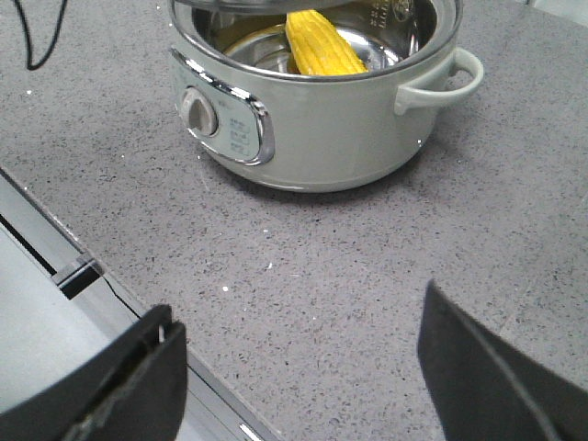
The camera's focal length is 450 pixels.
Move the jaws to point at the pot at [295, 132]: how far each way? Answer: Left by 0.1 inches, up by 0.3 inches.
Lining up with the bright yellow corn cob — what's the left/right and up/down move for the gripper? Answer: Right by 0.9 inches, up by 2.4 inches.
gripper pushed 9 inches where it points... still short of the bright yellow corn cob? Answer: Yep.
How far must you still advance to be level with the pot? Answer: 9.2 inches.
